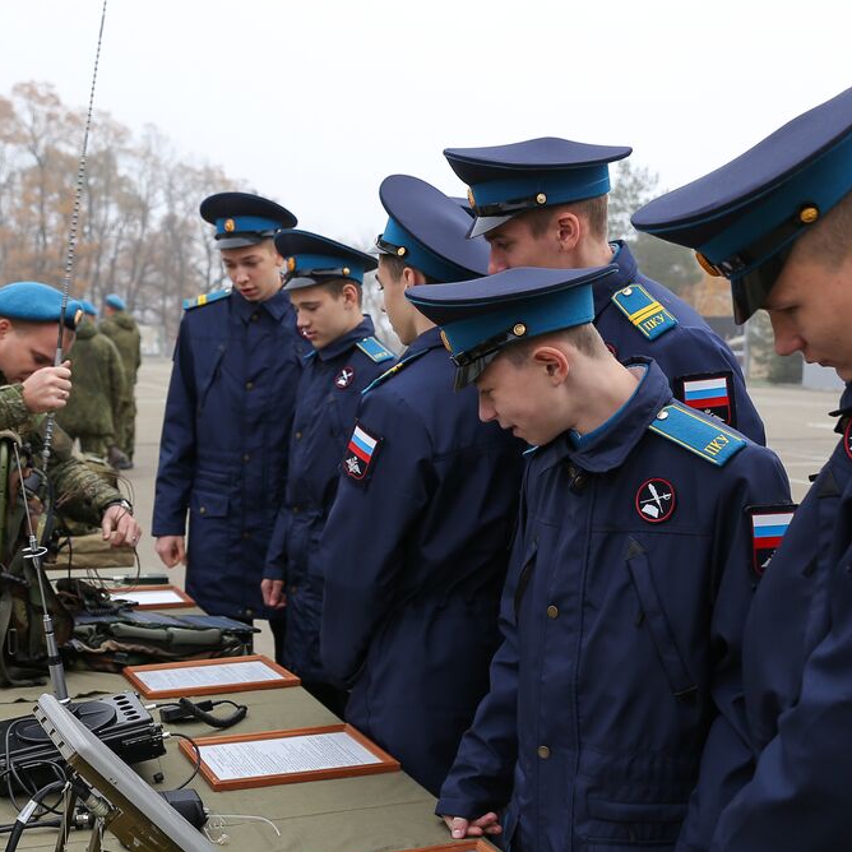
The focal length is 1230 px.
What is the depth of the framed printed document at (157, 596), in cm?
451.2
